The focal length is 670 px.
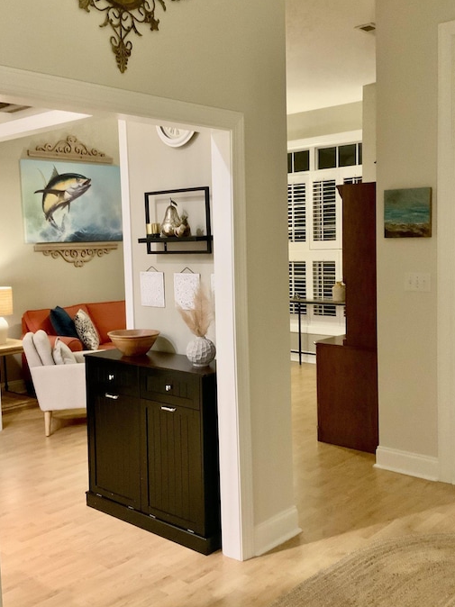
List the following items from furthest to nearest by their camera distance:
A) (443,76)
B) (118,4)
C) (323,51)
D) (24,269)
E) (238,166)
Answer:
(24,269) → (323,51) → (443,76) → (238,166) → (118,4)

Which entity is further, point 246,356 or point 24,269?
point 24,269

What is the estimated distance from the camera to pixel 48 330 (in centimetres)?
682

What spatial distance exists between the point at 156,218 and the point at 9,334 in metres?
3.64

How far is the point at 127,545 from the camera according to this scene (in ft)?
11.3

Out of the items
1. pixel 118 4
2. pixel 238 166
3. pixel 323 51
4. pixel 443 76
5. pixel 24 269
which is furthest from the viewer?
pixel 24 269

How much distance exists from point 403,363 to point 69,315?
153 inches

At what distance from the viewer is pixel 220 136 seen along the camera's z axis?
3.09 m

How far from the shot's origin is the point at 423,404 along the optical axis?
4206mm

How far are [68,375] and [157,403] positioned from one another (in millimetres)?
2041

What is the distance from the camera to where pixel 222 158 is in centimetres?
309

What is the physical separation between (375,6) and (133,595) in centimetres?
370

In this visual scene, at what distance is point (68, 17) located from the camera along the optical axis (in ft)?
7.94

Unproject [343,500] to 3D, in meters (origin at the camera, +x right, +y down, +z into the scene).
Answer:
(0.68, 1.15, 3.92)

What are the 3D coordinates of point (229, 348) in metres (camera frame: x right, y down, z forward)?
(0.01, 0.21, 3.16)

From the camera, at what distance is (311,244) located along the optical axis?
26.5ft

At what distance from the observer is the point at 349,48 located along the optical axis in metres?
5.27

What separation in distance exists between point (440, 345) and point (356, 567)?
1543 mm

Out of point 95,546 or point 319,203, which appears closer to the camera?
point 95,546

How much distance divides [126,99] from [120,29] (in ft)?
0.88

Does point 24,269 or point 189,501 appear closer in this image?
point 189,501

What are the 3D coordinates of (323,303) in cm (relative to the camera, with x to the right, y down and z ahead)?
(109, -1, 766)

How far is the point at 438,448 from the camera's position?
416 centimetres
